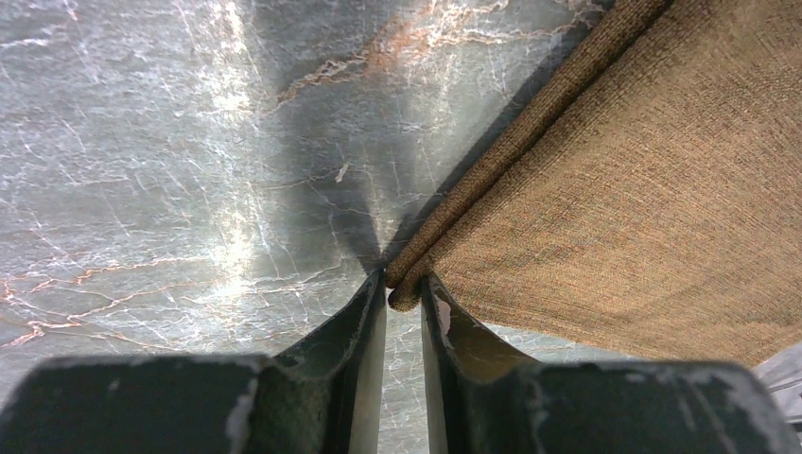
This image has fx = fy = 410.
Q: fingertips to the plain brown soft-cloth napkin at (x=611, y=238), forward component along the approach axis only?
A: 1.2 centimeters
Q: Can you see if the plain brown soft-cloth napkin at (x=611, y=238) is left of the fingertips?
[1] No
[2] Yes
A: 1
